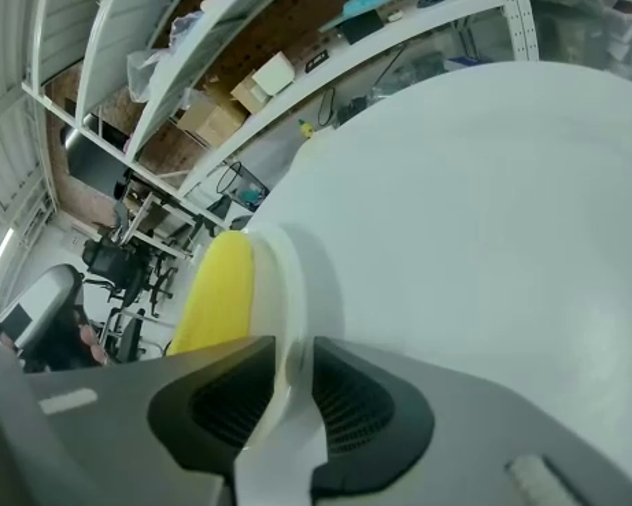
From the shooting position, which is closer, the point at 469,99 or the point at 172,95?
the point at 469,99

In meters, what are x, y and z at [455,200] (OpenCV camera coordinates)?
(0.081, -0.029, 0.107)

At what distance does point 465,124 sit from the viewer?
0.119 m

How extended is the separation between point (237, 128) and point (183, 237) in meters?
2.169

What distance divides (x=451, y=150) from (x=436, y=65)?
3.924 ft

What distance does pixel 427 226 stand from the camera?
113 millimetres

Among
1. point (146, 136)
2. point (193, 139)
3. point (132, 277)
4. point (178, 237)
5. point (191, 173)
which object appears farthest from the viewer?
point (178, 237)

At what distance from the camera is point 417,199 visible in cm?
12.3

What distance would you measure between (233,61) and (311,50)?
19.65 inches

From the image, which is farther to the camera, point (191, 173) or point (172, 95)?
point (191, 173)

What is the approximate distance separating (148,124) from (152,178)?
42.3cm

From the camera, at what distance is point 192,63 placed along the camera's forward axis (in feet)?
2.173

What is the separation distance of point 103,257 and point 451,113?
302.3 cm

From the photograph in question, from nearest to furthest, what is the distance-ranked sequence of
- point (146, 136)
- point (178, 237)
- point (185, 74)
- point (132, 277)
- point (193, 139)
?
point (185, 74) → point (146, 136) → point (193, 139) → point (132, 277) → point (178, 237)

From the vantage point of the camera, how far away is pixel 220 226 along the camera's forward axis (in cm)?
180.9

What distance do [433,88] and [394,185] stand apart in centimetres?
12.1

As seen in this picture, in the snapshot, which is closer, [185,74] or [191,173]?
[185,74]

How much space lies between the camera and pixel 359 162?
16.7cm

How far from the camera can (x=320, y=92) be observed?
3.612 ft

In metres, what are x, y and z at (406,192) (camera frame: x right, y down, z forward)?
(0.061, -0.039, 0.130)

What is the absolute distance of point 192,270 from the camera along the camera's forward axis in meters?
1.949

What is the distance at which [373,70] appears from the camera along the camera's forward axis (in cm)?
90.8

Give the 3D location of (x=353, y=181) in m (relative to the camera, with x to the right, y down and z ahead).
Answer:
(0.031, -0.058, 0.163)
